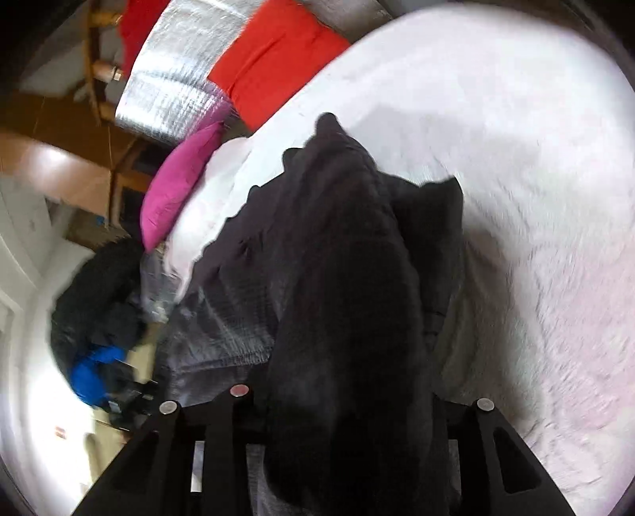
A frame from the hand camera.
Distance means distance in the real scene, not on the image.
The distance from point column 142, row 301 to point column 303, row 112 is 0.814 m.
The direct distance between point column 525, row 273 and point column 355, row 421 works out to 0.096 m.
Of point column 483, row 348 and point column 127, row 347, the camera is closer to point column 483, row 348.
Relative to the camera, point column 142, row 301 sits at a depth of 0.713 m.
